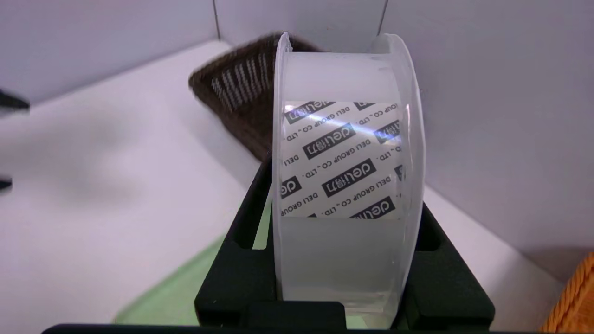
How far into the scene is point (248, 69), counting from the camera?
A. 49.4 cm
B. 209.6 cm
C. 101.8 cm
A. 49.4 cm
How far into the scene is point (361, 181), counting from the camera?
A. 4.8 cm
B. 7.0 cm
B. 7.0 cm
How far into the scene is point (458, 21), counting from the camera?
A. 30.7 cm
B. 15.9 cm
A. 30.7 cm
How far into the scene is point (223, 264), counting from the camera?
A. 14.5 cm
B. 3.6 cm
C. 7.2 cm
C. 7.2 cm
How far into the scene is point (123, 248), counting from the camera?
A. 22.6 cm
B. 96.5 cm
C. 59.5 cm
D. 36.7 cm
D. 36.7 cm
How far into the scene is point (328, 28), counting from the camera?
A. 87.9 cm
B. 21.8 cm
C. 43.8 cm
C. 43.8 cm
